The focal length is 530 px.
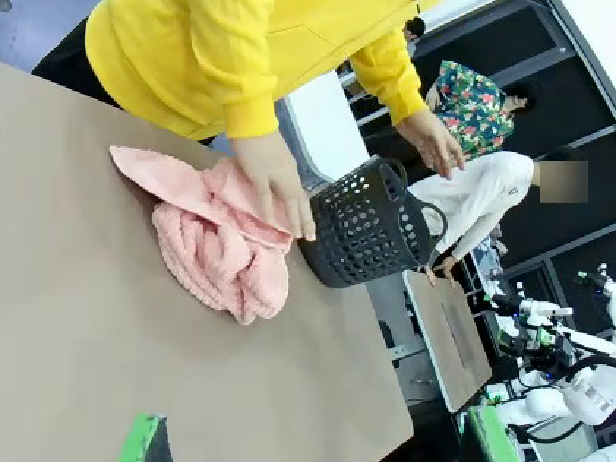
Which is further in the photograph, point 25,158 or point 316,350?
point 316,350

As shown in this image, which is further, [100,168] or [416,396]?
[416,396]

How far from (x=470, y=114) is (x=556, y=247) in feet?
6.80

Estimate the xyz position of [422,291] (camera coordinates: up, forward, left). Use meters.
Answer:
(-0.248, 2.157, -0.473)

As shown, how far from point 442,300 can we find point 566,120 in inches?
120.92

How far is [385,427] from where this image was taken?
3.344 feet

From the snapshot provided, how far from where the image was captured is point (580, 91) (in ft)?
14.56

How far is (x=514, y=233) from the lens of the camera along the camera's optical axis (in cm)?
461.4

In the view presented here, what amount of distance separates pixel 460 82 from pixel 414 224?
222.5cm

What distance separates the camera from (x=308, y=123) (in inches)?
55.09

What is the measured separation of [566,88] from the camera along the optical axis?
4496 millimetres

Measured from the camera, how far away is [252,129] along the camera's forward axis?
2.150 feet

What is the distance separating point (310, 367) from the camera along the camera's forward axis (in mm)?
860

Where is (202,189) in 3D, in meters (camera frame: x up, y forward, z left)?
(0.057, 0.705, 0.142)

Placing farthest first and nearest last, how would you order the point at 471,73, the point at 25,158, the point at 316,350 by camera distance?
the point at 471,73, the point at 316,350, the point at 25,158

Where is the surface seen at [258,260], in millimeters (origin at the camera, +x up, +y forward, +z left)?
(-41, 728, 69)

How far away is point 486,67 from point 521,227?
1601 mm

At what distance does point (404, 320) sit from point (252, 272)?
6.055 ft

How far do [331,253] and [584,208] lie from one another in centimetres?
412.8

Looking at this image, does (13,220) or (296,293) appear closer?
(13,220)

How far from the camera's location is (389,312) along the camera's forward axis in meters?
2.50

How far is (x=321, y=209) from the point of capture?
39.58 inches

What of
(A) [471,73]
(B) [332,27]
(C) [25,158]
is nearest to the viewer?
(C) [25,158]
